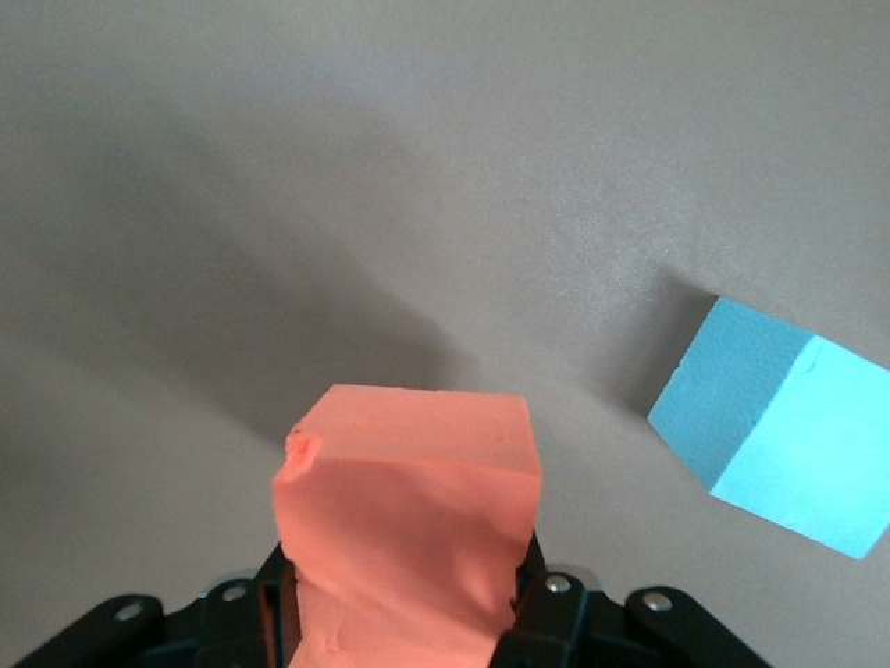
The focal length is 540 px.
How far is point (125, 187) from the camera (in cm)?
20.2
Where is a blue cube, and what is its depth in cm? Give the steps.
Pixel: (779, 425)
Opposite edges: (751, 511), (827, 339)
Span in the image = √((827 − 751)² + (511 − 339)²) = 188 px
Real span ≈ 5.9 cm
Depth = focal length × real span / span in the image = 540 × 5.9 / 188 = 16.9 cm
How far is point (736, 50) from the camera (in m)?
0.190
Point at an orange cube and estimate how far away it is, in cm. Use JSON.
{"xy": [410, 544], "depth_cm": 11.9}
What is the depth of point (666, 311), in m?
0.215
